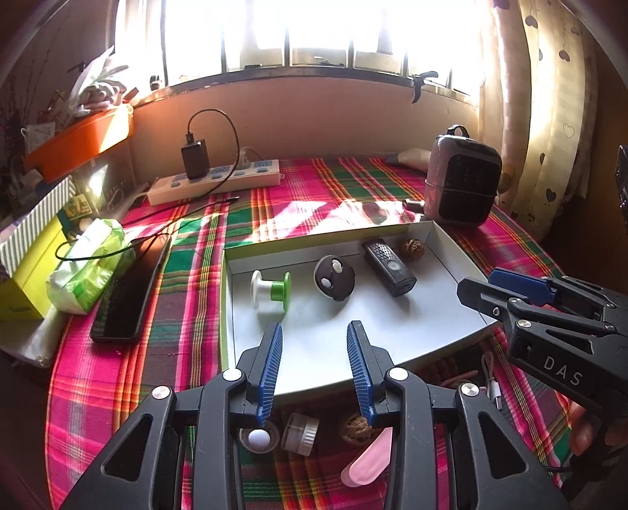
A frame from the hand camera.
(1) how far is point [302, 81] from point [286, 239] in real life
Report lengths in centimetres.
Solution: Approximately 41.2 cm.
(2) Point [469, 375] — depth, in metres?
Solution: Approximately 0.148 m.
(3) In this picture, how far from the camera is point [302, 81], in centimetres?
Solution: Approximately 41.0 cm.
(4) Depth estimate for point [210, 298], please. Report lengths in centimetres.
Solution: Approximately 22.3 cm.
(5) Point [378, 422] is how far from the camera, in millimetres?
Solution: Approximately 64 mm.
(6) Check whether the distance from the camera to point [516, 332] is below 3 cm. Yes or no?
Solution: No.
